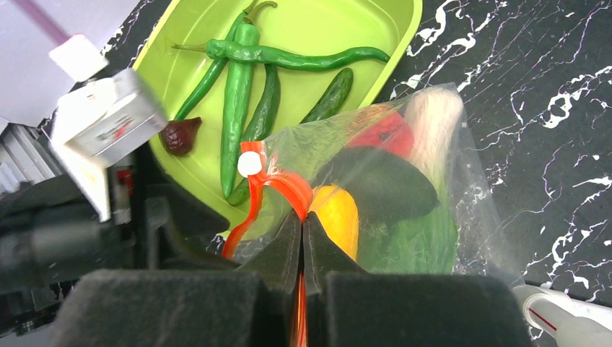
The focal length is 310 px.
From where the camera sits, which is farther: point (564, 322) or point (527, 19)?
point (527, 19)

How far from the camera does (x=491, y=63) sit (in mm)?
367

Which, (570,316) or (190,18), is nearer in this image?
(570,316)

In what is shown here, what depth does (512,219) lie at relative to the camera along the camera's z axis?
13.72 inches

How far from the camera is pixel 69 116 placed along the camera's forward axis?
0.146 metres

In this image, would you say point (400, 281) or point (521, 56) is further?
point (521, 56)

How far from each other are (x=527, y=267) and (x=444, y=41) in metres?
0.279

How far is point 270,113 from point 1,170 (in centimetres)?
51.7

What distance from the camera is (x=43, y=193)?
181 millimetres

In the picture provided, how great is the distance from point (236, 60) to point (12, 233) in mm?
310

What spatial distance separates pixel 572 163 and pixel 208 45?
45.3 centimetres

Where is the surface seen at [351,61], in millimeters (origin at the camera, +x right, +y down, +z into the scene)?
(58, -148, 401)

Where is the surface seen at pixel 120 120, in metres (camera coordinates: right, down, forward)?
(-0.090, -0.027, 0.151)

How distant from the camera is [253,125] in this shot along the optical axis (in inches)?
15.88

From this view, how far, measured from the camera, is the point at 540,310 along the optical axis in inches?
10.87

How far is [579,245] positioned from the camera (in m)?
0.331

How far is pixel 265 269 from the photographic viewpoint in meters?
0.080

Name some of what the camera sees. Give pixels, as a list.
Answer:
- zipper [283,185]
